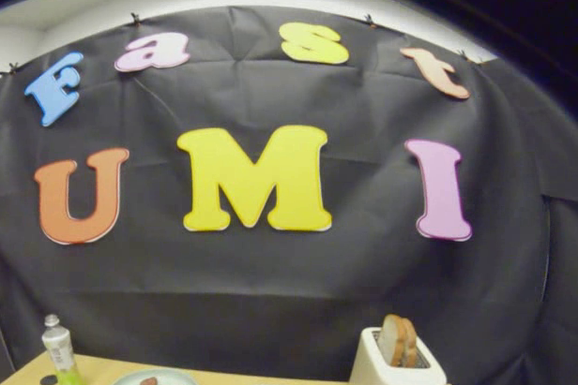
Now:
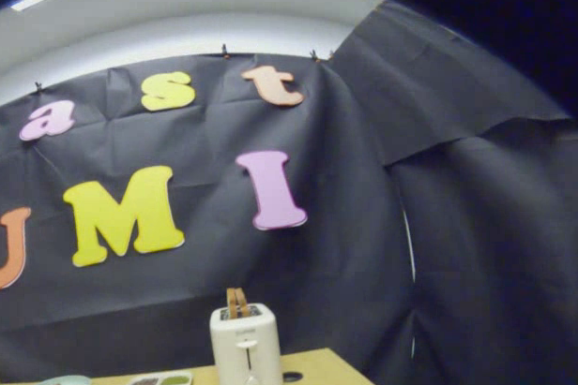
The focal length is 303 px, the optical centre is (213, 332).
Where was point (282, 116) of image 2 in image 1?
[450, 108]
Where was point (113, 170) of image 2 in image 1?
[247, 120]
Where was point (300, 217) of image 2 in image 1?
[465, 232]
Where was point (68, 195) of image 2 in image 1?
[183, 140]
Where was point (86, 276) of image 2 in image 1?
[199, 244]
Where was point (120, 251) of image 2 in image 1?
[248, 221]
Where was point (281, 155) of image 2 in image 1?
[455, 154]
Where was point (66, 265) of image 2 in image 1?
[173, 226]
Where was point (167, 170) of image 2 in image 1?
[320, 134]
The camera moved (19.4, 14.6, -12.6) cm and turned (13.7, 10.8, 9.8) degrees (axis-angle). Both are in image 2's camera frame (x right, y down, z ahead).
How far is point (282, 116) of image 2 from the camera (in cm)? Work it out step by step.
In image 1: (450, 108)
Lens distortion: too large to triangulate
Depth by eye ≈ 71.0 cm
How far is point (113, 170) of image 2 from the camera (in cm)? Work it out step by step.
In image 1: (247, 120)
Lens distortion: too large to triangulate
Depth by eye ≈ 75.9 cm
